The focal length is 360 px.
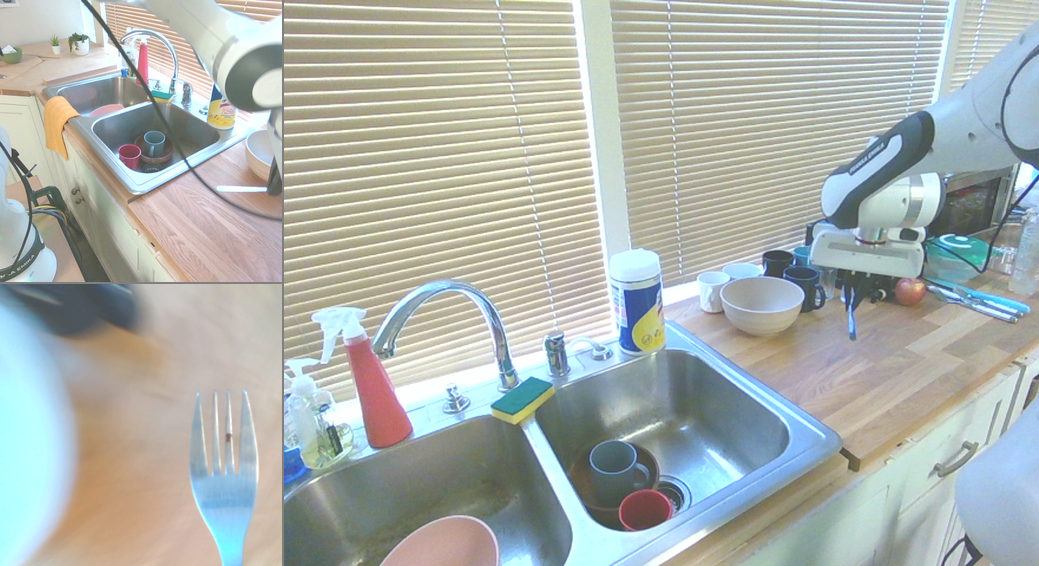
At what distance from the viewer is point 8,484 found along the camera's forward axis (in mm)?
217

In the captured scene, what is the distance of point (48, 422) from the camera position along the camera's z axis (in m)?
0.22

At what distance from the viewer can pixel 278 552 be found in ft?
0.88

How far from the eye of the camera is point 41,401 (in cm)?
22.0

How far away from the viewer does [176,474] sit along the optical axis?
0.819 ft

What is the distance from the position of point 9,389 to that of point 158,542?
14.1cm

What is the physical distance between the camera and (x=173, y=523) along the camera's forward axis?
0.823 feet

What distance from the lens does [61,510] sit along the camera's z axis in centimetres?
23.1

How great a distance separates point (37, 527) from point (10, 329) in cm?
11.9

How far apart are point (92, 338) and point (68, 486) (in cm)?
9.5

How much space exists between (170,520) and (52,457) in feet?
0.30

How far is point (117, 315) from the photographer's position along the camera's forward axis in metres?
0.22

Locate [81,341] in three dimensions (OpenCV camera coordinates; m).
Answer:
(-0.037, -0.052, 0.225)

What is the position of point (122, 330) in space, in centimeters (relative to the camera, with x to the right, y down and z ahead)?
(-1.2, -6.3, 23.6)

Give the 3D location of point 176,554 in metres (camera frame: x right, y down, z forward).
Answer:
(0.026, 0.091, 0.253)

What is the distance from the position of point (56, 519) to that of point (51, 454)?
0.139ft

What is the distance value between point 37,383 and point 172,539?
13.9cm

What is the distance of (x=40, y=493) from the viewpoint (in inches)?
8.72
